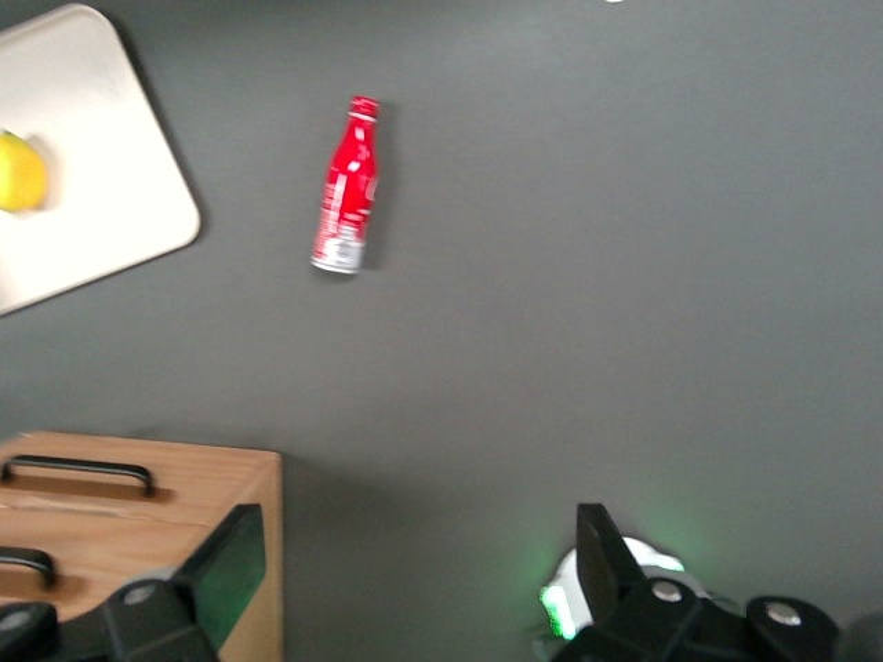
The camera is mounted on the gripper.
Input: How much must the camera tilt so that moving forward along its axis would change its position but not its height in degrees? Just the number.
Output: 77
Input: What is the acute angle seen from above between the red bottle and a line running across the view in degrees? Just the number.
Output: 77
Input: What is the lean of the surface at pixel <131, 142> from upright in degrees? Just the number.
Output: 89
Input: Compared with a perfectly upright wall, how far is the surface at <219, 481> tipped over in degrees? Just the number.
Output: 0
